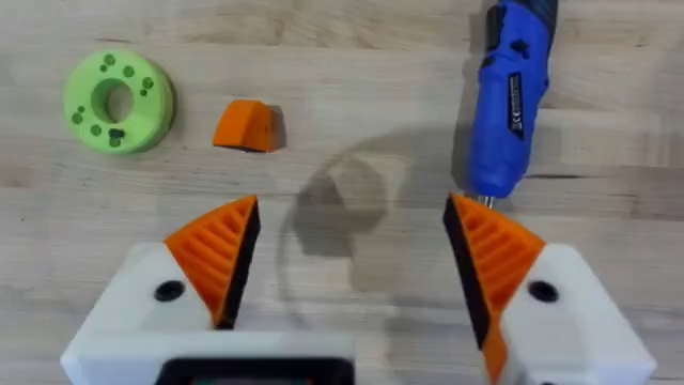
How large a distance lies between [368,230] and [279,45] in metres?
0.181

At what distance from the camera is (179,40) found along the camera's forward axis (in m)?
0.348

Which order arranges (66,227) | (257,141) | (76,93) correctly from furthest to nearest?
(66,227)
(76,93)
(257,141)

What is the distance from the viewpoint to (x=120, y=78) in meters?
0.330

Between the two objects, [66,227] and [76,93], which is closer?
[76,93]

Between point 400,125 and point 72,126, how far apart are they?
282 millimetres

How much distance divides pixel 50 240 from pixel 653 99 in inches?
21.65

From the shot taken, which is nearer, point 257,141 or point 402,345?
point 257,141

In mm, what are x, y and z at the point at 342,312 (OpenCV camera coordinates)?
(-4, 113, 352)

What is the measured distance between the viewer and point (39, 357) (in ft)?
1.195

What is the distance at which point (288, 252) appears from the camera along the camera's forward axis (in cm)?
35.2

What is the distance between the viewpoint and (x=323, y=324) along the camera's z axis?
353 millimetres

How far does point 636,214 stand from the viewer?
33.9 centimetres

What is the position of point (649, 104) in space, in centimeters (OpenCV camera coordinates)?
(25.9, -7.1, 33.5)

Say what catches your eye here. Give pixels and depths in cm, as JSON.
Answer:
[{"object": "blue screwdriver", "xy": [511, 96], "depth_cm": 29.7}, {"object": "green disc", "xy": [118, 101], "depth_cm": 35.0}]

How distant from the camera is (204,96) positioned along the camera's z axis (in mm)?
349

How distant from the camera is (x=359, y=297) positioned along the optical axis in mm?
351

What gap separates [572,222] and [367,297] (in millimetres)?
191
